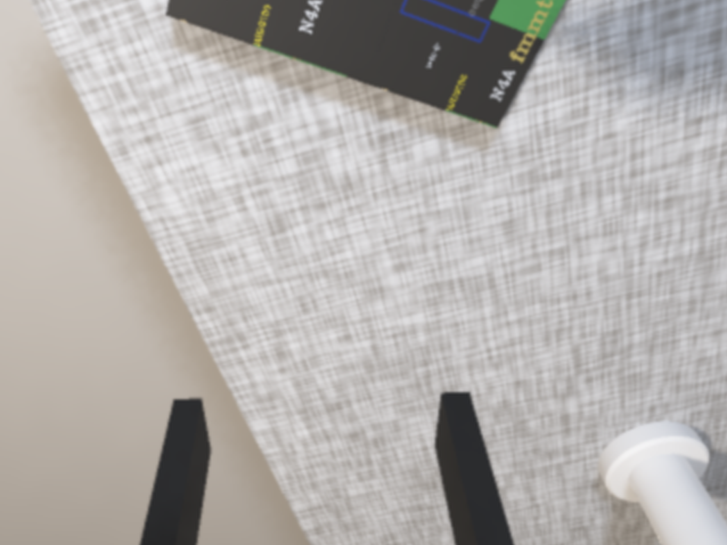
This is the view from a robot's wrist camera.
Question: distance camera the spot at column 444, row 228
Reply in plain English.
Answer: The spot at column 444, row 228 sits 0.447 m from the camera.

Question: Distance of the spot at column 287, row 235 relative to the spot at column 674, row 232? Reply in plain English.
Answer: From the spot at column 674, row 232 to the spot at column 287, row 235 it is 0.268 m.

Question: Tell me: the spot at column 587, row 414 or the spot at column 261, row 485, which is nearer the camera? Reply in plain English.
Answer: Between the spot at column 587, row 414 and the spot at column 261, row 485, the lens is nearest to the spot at column 587, row 414.

Question: Between the spot at column 61, row 387 and the spot at column 674, row 232, which is further from where the shot was taken? Reply in plain English.
Answer: Comparing the spot at column 61, row 387 and the spot at column 674, row 232, the more distant object is the spot at column 61, row 387.

